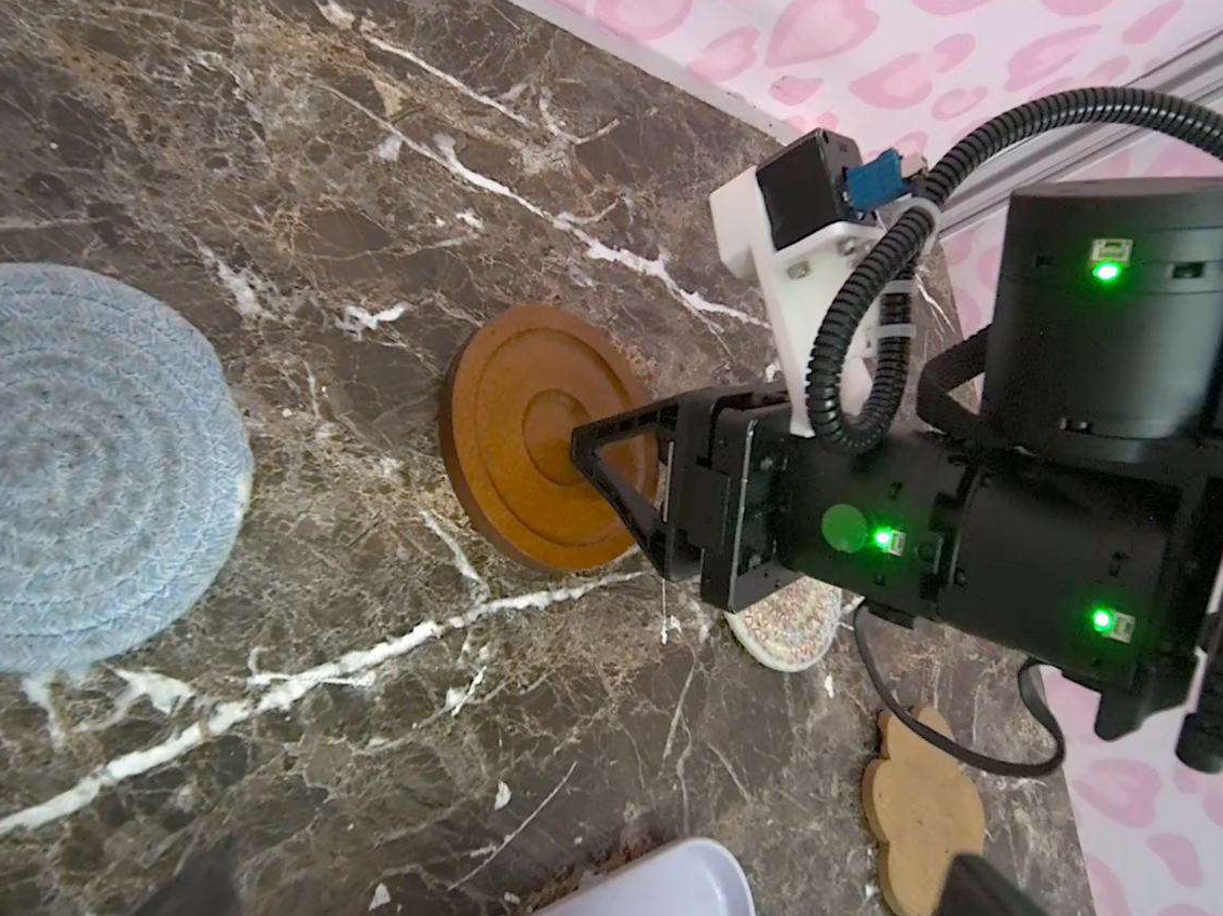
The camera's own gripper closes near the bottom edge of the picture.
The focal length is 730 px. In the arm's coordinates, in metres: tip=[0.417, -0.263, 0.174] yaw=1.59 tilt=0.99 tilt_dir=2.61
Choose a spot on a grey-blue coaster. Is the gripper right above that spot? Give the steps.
Grey-blue coaster: pixel (10, 469)
Spot straight below the gripper: (228, 820)
Error right in the image ≈ -0.068 m
Error up in the image ≈ 0.085 m
Image right, in the arm's axes = (cos(yaw), sin(yaw)) = (cos(1.59), sin(1.59)) = (-0.019, 1.000)
Image up, in the arm's axes = (-sin(yaw), cos(yaw)) = (-1.000, -0.019)
Move = error right × image right + error up × image up = -0.068 × (-0.019, 1.000) + 0.085 × (-1.000, -0.019) = (-0.084, -0.070) m
New position = tip + move = (0.417, -0.263) + (-0.084, -0.070) = (0.333, -0.333) m
Distance to move = √((-0.084)² + (-0.070)²) = 0.109 m
Lined up (within 0.02 m)? 0.109 ≥ 0.02, so no
